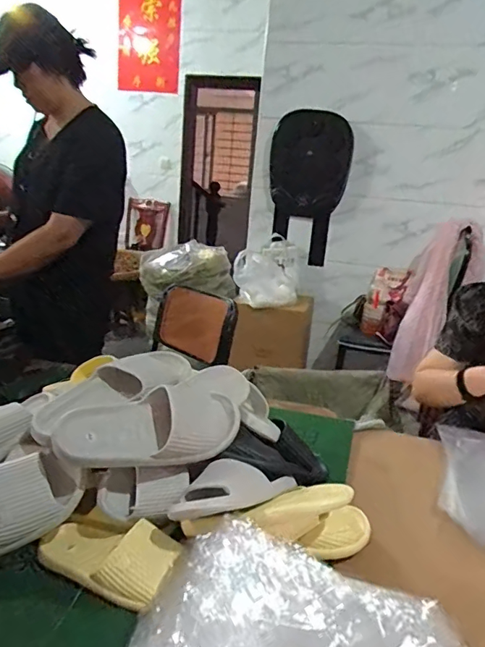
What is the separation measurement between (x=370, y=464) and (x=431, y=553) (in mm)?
226

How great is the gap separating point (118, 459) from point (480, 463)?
2.354 ft

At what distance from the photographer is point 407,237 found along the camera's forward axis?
246.8 cm

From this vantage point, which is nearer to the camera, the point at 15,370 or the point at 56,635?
the point at 56,635

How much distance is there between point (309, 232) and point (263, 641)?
7.732 feet

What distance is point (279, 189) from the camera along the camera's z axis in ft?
8.519

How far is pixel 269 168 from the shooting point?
257.0 cm

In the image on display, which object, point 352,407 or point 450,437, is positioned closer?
point 450,437

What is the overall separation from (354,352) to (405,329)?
10.33 inches

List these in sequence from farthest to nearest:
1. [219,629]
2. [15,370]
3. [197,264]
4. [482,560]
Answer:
[197,264] > [15,370] > [482,560] > [219,629]

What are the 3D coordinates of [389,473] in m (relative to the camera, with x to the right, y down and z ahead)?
(0.288, 0.294, 0.930)

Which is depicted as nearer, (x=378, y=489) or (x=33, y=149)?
(x=378, y=489)

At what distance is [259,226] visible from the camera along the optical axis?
107.46 inches

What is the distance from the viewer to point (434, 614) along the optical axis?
0.562 m

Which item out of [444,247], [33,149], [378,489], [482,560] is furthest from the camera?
[444,247]

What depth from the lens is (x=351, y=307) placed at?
256.3 cm

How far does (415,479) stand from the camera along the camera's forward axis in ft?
2.977

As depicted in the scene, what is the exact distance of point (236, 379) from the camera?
867 mm

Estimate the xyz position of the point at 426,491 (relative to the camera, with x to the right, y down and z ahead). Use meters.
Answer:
(0.338, 0.309, 0.871)

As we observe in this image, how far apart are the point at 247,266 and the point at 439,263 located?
92.3 centimetres

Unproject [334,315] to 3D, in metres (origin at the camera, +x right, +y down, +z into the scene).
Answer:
(0.512, -0.042, 2.633)

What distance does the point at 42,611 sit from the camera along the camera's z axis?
0.604m
